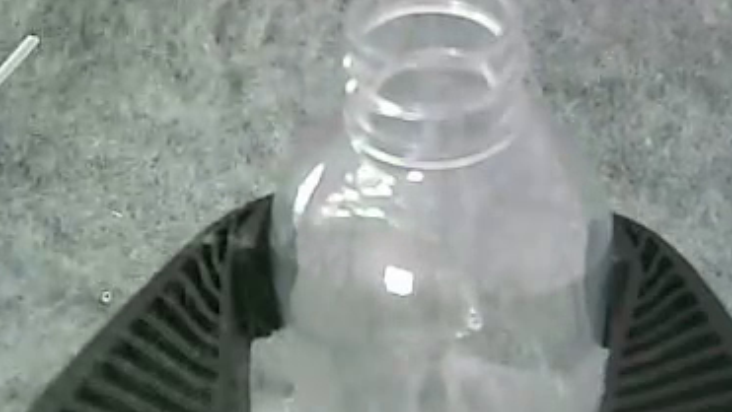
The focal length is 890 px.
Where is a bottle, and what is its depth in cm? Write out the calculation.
Pixel: (439, 229)
Opposite edges: (277, 268), (604, 268)
Span in pixels = 604 - 277 = 327 px
Real span ~ 4.7 cm
Depth = focal length * real span / span in pixels = 890 * 4.7 / 327 = 12.8 cm
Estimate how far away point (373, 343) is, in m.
0.133
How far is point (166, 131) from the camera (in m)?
0.243
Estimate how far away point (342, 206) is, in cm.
13.3
